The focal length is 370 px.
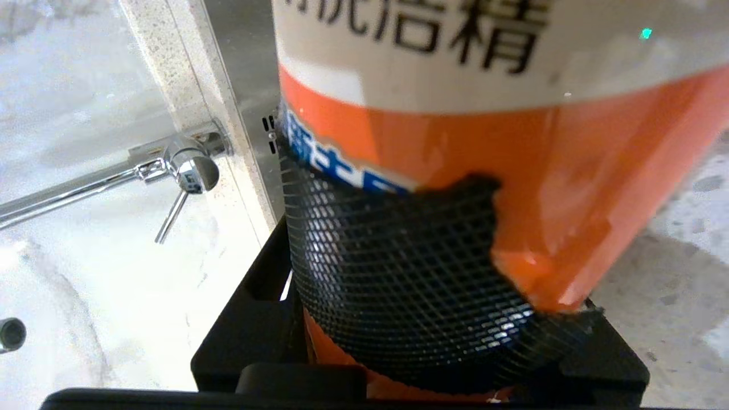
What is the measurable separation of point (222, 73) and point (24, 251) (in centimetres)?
32.4

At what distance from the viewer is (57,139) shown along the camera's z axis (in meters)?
0.413

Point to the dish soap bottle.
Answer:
[512,142]

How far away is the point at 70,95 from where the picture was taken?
1.332 feet

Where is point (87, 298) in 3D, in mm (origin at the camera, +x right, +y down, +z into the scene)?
(-382, 124, 505)

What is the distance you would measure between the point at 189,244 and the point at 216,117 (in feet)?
0.755

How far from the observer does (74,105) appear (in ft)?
1.349

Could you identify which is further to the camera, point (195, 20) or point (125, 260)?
point (125, 260)

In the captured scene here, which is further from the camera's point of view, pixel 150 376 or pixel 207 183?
pixel 150 376

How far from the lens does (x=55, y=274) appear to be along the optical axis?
0.469 metres

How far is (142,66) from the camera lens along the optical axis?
1.414 feet

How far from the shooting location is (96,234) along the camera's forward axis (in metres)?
0.481

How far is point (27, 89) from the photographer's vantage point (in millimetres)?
385

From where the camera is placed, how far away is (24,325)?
1.548ft

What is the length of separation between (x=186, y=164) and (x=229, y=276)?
294 millimetres

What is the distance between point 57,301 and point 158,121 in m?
0.277

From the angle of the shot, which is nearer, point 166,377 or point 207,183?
point 207,183

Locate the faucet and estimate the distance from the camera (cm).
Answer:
(188, 167), 39.6 cm

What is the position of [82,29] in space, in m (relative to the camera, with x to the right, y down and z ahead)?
(-0.302, -0.192, 0.392)
